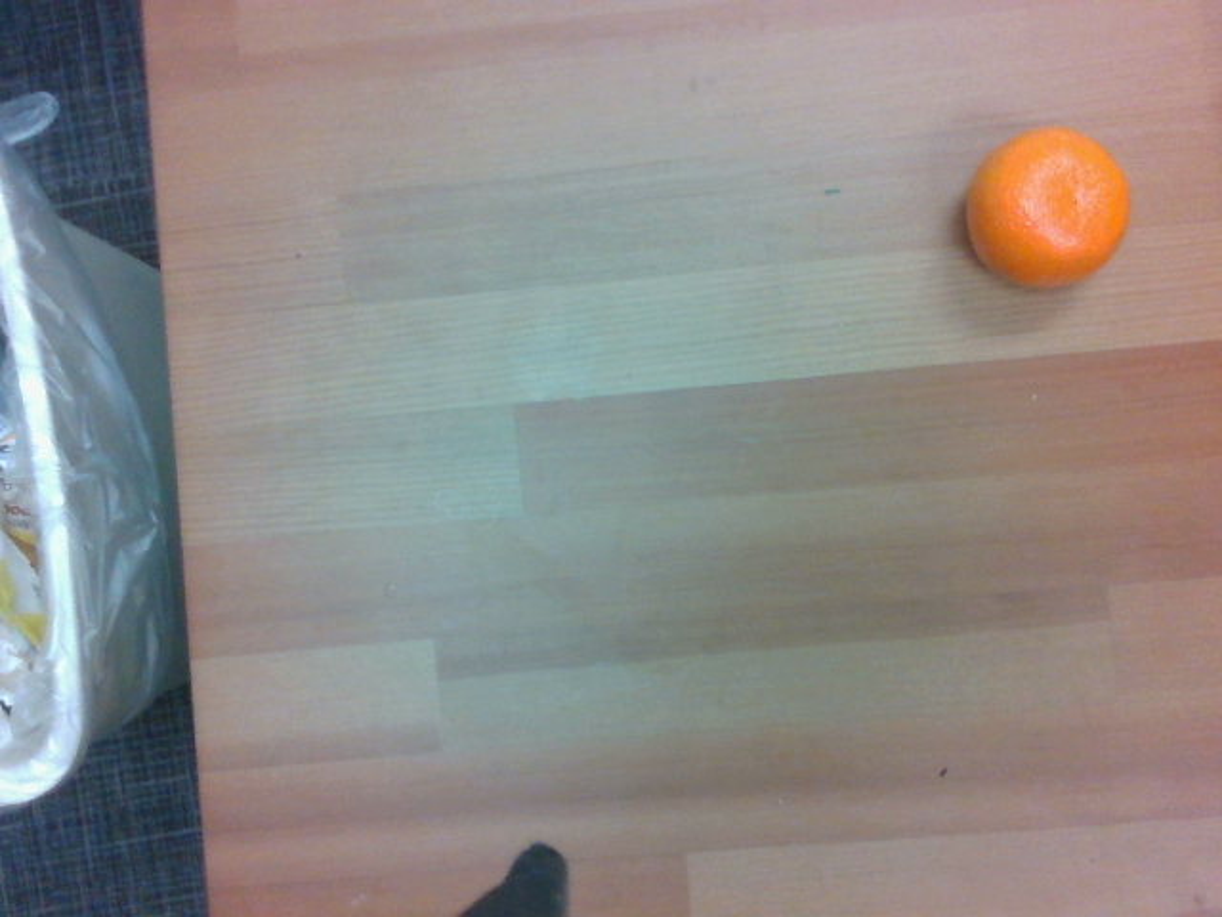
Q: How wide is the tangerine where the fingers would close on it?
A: about 2.1 inches
